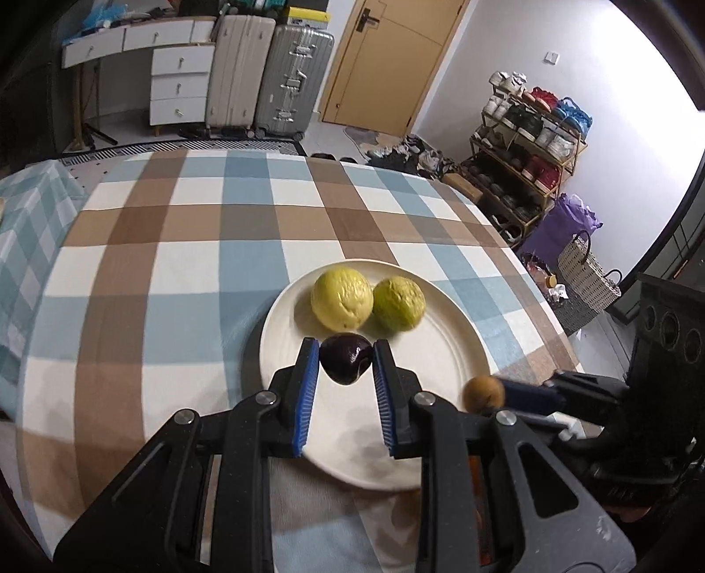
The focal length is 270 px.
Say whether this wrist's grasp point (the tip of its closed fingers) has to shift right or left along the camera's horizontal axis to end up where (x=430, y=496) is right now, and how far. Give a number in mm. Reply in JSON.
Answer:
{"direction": "right", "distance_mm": 19}

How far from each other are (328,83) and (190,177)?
2.08 metres

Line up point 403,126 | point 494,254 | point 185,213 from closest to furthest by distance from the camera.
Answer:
point 185,213 < point 494,254 < point 403,126

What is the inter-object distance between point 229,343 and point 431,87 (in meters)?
2.80

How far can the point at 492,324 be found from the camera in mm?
300

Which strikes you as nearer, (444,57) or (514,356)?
(514,356)

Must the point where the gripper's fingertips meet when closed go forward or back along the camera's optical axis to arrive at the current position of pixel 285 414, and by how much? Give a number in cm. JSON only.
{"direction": "back", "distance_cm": 5.9}

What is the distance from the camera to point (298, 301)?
21.8cm

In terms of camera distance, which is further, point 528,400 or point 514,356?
point 514,356

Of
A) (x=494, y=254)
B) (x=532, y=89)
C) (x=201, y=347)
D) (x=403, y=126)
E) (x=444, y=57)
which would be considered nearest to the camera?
(x=201, y=347)

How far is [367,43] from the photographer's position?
158.3 cm

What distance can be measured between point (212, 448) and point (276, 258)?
0.22 m

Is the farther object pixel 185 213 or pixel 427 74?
pixel 427 74

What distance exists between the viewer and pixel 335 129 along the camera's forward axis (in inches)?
80.34

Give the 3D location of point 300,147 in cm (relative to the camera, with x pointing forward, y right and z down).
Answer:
(155.6, -28.3, -80.8)

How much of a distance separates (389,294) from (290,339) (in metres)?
0.09

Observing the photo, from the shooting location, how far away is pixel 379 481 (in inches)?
5.46

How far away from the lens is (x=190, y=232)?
0.816ft

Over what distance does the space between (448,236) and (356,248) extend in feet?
0.58

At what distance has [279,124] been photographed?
145.2cm

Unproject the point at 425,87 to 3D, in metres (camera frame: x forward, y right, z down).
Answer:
(2.063, 0.771, -1.810)

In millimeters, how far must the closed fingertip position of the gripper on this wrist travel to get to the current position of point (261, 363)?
65

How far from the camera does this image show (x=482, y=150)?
5.392ft

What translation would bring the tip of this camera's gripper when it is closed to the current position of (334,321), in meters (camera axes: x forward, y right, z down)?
(0.066, -0.008, -0.002)

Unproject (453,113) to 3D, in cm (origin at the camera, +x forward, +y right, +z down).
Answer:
(198.2, 97.2, -146.7)

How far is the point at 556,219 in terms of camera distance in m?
1.10

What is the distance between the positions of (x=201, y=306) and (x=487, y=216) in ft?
5.94
